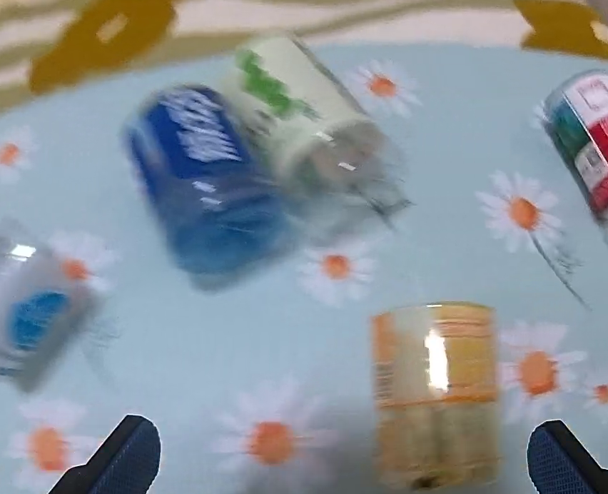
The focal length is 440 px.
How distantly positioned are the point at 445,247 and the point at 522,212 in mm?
64

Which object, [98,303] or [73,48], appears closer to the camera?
[98,303]

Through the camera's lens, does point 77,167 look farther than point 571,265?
Yes

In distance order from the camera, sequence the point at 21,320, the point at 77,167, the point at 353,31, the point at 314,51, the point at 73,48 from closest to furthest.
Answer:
the point at 21,320 < the point at 77,167 < the point at 314,51 < the point at 353,31 < the point at 73,48

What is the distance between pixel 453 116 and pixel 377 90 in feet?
0.186

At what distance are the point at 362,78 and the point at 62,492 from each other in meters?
0.301

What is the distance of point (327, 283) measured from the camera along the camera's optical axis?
241mm

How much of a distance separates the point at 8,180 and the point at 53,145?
44 millimetres

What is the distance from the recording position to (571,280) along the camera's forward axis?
24.2 centimetres

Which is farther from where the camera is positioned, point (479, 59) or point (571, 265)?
point (479, 59)

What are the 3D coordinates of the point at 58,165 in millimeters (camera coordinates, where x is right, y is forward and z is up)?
(-175, 276, 61)

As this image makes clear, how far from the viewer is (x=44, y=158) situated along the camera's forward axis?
0.278 m

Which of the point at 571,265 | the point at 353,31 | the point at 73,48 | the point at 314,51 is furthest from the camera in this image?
the point at 73,48

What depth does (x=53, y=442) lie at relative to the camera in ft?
0.670

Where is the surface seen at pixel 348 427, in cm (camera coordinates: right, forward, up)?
(2.2, 21.0, -9.2)

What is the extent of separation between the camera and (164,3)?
58.0 centimetres

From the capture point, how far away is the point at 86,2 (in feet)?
2.116

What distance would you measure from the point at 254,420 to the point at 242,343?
42 mm

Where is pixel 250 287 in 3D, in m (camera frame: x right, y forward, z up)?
(-0.029, 0.240, -0.022)

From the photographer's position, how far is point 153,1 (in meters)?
0.590

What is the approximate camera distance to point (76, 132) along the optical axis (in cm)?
28.7

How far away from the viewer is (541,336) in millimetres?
228

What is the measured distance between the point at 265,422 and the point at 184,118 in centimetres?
16.0
